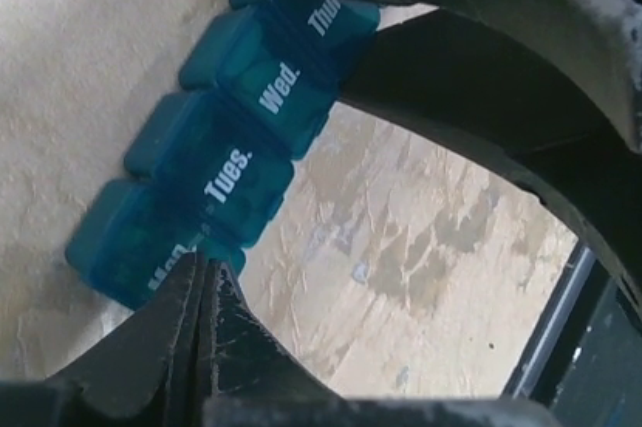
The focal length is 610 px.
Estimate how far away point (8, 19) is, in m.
0.15
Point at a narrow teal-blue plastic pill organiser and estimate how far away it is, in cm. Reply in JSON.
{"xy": [209, 157], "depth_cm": 15.5}
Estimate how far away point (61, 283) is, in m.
0.16
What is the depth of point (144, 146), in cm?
15.6
